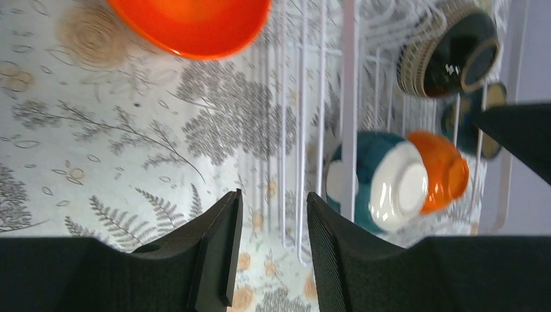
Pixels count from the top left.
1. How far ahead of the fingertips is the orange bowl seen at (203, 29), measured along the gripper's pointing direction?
About 12.1 cm.
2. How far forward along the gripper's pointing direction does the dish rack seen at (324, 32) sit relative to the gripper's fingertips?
About 21.8 cm.
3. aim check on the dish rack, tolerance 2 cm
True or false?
False.
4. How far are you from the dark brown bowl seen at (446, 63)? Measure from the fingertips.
About 25.2 cm.
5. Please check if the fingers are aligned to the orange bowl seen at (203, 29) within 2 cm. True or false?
False.
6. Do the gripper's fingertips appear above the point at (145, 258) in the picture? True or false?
True.
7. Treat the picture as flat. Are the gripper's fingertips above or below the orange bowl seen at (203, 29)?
Below.
